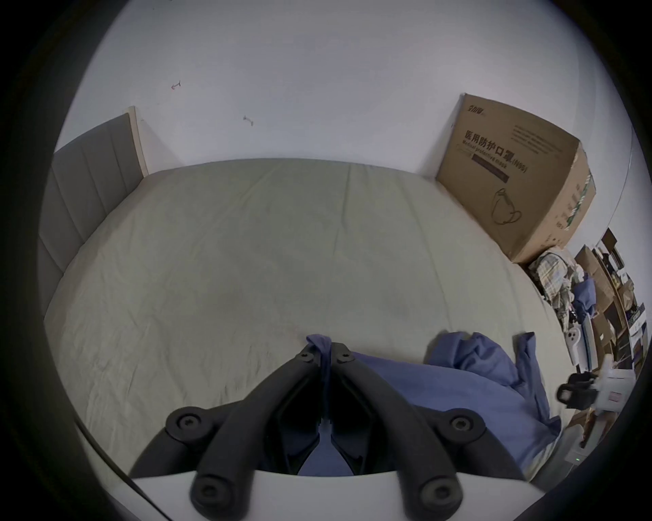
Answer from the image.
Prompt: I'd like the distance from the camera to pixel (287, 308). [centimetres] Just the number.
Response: 27.1

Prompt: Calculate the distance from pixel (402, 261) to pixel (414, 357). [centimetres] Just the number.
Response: 19.2

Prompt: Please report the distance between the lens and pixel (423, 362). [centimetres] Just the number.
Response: 23.2

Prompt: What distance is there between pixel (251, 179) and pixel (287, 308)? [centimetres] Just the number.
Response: 46.5

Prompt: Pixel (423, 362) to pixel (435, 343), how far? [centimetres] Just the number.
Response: 4.0

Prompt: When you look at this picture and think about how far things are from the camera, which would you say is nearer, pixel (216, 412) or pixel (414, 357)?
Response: pixel (216, 412)

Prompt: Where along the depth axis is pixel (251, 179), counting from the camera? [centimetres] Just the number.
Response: 54.7

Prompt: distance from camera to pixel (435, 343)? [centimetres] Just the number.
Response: 25.3

